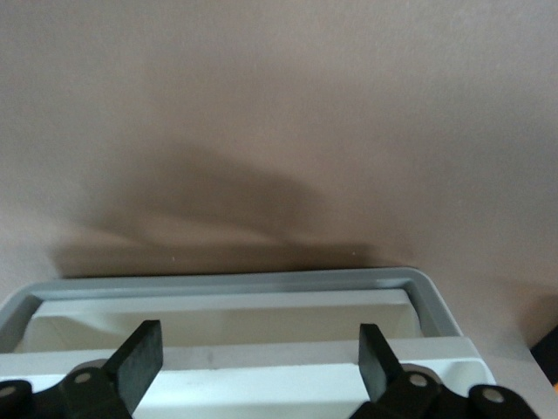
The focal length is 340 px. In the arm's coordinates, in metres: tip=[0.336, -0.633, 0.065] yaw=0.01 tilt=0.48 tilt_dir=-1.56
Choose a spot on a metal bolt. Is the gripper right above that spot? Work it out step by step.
Metal bolt: at (491, 394)
Going straight down, the gripper lands at: (265, 245)
Gap right in the picture ≈ 0.070 m
Gap up in the picture ≈ 0.046 m (measured parallel to the ground, though from here the point appears below the landing spot)
Picture right, in the arm's axes = (cos(yaw), sin(yaw)) = (cos(0.01), sin(0.01)) = (1.000, 0.010)
Picture up, in the arm's axes = (-sin(yaw), cos(yaw)) = (-0.010, 1.000)
Move = gap right × picture right + gap up × picture up = 0.070 × (1.000, 0.010) + 0.046 × (-0.010, 1.000) = (0.070, 0.047) m
New position = tip + move = (0.336, -0.633) + (0.070, 0.047) = (0.406, -0.586) m
Distance to move = √(0.070² + 0.047²) = 0.084 m
Lined up (within 0.02 m)? 0.084 ≥ 0.02, so no
